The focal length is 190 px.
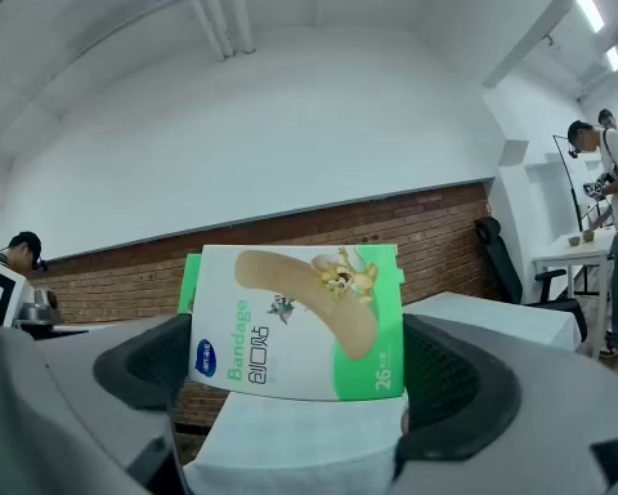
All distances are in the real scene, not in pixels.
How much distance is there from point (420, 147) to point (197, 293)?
135.9cm

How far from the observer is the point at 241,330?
0.249 feet

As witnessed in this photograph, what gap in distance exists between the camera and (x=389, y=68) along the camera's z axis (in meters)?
1.054

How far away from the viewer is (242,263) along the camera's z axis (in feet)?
0.283

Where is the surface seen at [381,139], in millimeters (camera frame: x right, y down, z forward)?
(443, -627, 1011)

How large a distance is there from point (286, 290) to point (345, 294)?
25 millimetres

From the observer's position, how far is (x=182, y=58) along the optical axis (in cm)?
96.5

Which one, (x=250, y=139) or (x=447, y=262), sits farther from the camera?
(x=447, y=262)

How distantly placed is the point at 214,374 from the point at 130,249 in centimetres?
148.1

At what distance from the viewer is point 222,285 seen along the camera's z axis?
0.272 ft

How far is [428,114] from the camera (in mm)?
1043

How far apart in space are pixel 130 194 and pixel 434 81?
93.56 inches

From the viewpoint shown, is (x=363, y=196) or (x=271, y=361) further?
(x=363, y=196)

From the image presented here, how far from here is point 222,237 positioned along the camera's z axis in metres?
1.062

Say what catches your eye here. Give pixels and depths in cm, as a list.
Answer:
- bandage box (298,321): 7.7 cm

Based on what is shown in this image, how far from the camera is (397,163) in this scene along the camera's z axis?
1.009 m

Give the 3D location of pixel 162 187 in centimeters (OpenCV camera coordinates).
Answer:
(-86.1, -33.4, 92.9)
